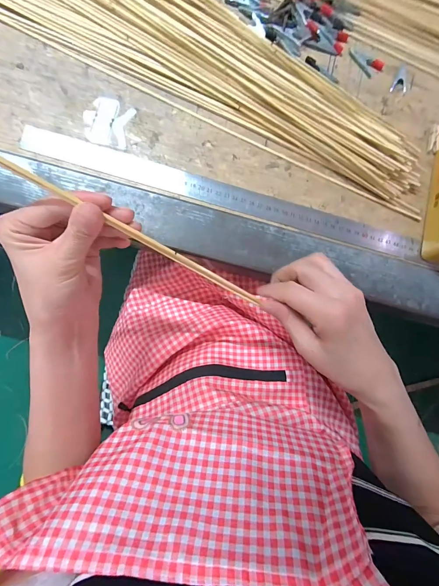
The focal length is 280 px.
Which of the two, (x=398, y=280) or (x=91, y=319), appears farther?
(x=398, y=280)

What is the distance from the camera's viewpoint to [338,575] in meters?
0.153

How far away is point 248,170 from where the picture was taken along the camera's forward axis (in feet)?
1.105

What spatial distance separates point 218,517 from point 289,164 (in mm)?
354

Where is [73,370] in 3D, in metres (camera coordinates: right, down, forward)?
(-0.136, 0.072, 0.265)

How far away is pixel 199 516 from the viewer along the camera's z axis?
0.196 metres

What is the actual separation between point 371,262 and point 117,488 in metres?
0.335

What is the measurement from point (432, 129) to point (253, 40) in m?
0.240

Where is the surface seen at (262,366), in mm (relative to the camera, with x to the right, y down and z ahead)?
(55, 94, 358)

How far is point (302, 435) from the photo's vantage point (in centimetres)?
26.1

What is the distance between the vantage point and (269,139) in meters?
0.338

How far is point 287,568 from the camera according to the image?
0.165 metres

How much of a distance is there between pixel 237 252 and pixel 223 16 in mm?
268

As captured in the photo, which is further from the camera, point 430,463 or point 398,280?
point 398,280

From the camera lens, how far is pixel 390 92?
1.177 feet

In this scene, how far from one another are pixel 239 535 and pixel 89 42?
1.621 feet

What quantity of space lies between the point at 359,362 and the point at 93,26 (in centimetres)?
44.8

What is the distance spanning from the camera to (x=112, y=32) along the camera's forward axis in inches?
12.94

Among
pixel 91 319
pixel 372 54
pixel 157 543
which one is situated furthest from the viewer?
pixel 372 54

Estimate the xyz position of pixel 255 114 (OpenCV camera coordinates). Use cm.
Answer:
(4.2, -20.4, 33.1)

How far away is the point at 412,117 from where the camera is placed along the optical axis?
13.98 inches

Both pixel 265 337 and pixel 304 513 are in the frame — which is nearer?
pixel 304 513

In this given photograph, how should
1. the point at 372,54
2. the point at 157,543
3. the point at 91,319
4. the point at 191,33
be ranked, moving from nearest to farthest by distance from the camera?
the point at 157,543 < the point at 91,319 < the point at 191,33 < the point at 372,54
